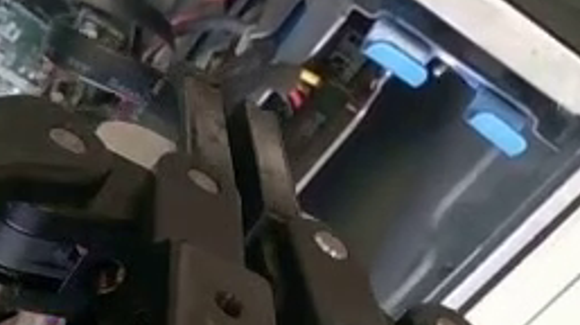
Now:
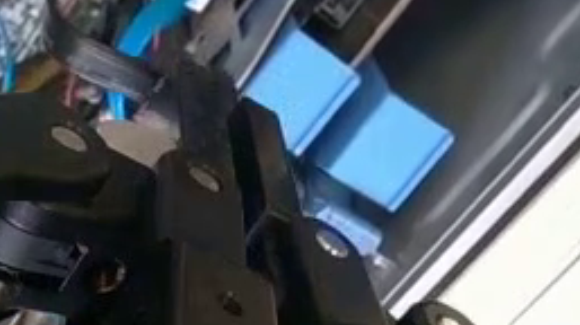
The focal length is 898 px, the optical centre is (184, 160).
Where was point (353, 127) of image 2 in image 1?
hidden
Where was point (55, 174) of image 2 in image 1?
on the gripper
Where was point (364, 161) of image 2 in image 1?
out of view
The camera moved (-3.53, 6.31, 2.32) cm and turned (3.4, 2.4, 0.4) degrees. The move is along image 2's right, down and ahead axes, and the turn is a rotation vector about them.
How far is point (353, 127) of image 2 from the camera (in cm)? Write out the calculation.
In image 1: hidden, so can't triangulate
Depth by eye ≈ 23.2 cm
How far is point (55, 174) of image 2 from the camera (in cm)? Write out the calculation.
In image 1: it moves with the camera, so can't triangulate
Depth by eye ≈ 10.8 cm
